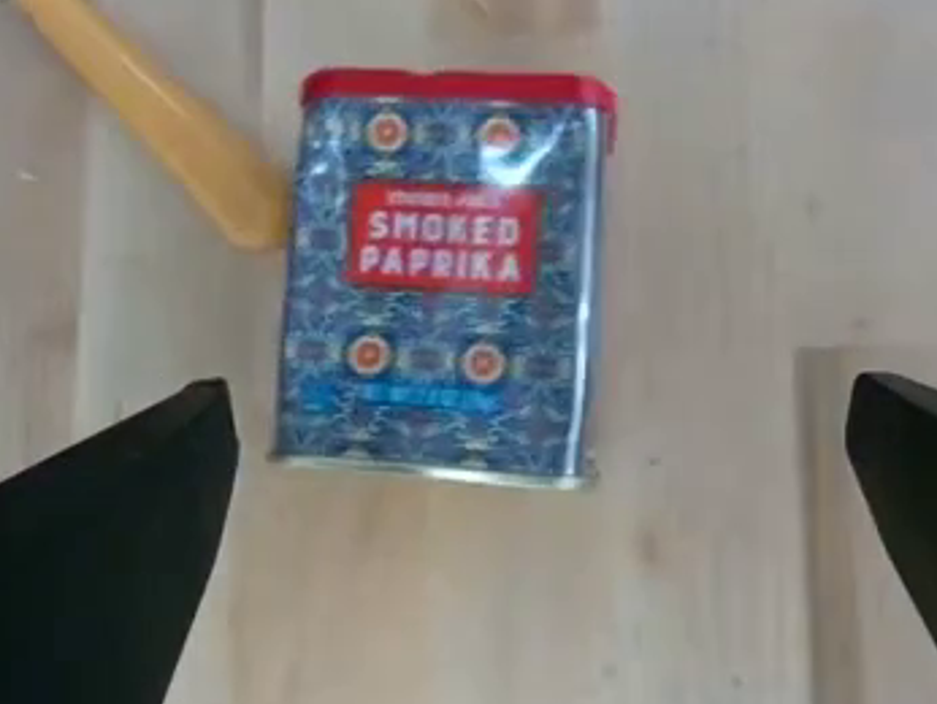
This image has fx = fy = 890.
Does the smoked paprika tin at (445, 280) have a width larger than 80 mm?
No.
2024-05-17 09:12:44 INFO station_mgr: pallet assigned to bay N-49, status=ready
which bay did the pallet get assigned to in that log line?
The pallet was assigned to bay N-49.
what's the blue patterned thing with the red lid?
A tin of smoked paprika
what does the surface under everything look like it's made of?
Light-coloured wood
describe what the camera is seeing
A patterned spice container sits on a pale wooden surface between two black gripper fingers, with part of a yellow-orange handle-like object at the upper left.
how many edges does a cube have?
A cube has 12 edges.
How far from the camera would you say the smoked paprika tin at (445, 280) is? Report lengths in mm. A rough figure will do. Just the number.
172
